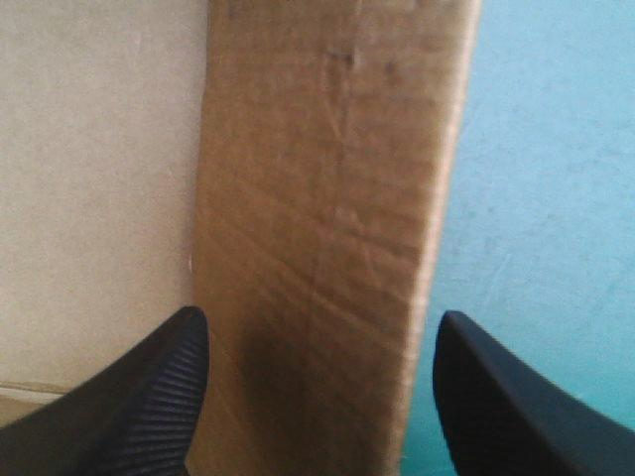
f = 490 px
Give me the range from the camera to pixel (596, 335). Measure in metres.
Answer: 0.190
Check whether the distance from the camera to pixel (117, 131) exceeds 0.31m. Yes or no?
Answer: No.
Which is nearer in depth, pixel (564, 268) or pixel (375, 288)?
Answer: pixel (375, 288)
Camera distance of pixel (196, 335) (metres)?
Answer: 0.110
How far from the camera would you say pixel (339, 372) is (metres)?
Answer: 0.090
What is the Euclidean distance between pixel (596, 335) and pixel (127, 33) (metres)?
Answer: 0.202
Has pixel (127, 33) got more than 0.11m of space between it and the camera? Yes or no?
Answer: Yes.
